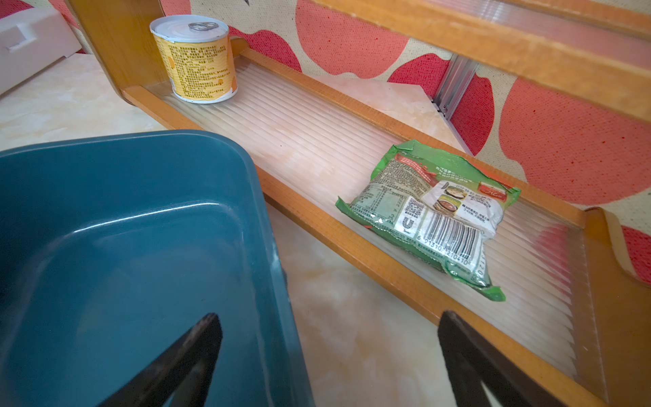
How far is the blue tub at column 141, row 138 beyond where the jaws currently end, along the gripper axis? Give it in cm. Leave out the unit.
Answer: 9.4
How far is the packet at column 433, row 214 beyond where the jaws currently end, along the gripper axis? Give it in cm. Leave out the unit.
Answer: 8.4
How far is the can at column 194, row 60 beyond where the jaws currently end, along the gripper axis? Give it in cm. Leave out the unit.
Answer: 20.8
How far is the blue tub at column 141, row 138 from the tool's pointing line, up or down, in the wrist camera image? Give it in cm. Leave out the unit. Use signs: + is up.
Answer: 5.1
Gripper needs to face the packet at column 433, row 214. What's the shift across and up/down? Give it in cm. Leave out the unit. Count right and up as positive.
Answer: [7.8, 0.1]
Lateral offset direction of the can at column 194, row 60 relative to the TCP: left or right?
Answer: left
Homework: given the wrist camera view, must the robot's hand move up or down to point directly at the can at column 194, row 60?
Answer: up
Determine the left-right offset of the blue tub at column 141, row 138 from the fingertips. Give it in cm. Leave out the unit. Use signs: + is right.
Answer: -13.1
